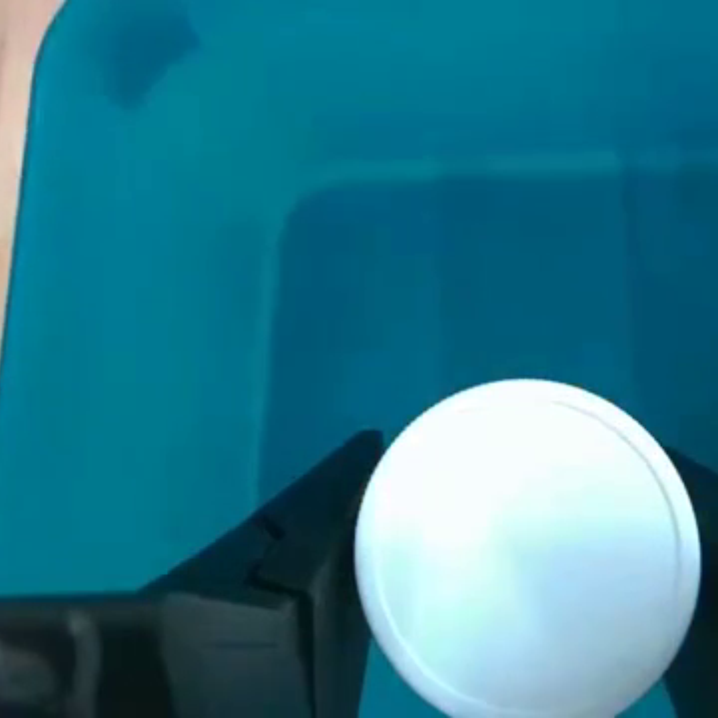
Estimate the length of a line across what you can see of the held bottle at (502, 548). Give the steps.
True span ≈ 3.5 cm
Endpoints: (354, 548), (699, 548)
Span in pixels = 699 - 354 = 345 px
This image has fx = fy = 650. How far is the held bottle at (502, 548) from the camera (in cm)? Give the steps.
Distance from the camera = focal length × true span / span in pixels = 650 × 3.5 / 345 = 6.6 cm
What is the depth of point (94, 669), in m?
0.033
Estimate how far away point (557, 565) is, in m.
0.064
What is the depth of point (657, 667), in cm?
6.4
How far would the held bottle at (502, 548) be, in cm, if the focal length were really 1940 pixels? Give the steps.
Distance from the camera = focal length × true span / span in pixels = 1940 × 3.5 / 345 = 19.7 cm
